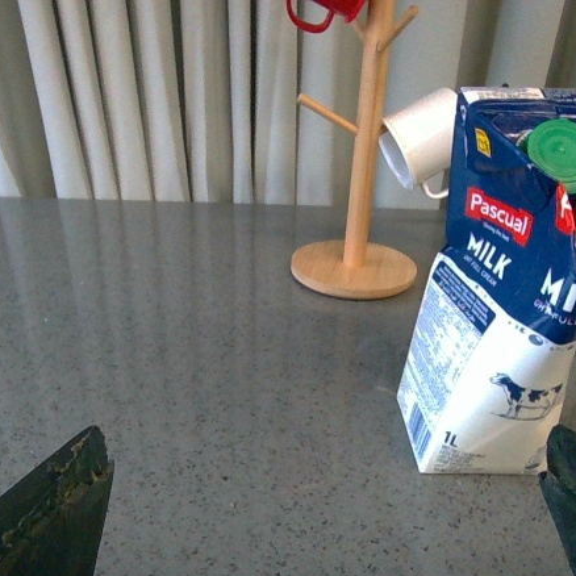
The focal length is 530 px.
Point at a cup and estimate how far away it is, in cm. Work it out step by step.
Pixel: (416, 144)
Edge pixels: (411, 188), (420, 99)
Span in pixels = √((420 - 411)² + (188 - 99)²) = 89 px
Real span ≈ 7.6 cm
Distance = focal length × real span / span in pixels = 530 × 7.6 / 89 = 45.3 cm
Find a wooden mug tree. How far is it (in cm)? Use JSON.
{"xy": [351, 268], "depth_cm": 52.6}
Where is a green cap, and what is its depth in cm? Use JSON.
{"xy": [562, 147], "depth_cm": 21.9}
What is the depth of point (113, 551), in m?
0.247
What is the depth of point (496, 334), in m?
0.247
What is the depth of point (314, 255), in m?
0.551
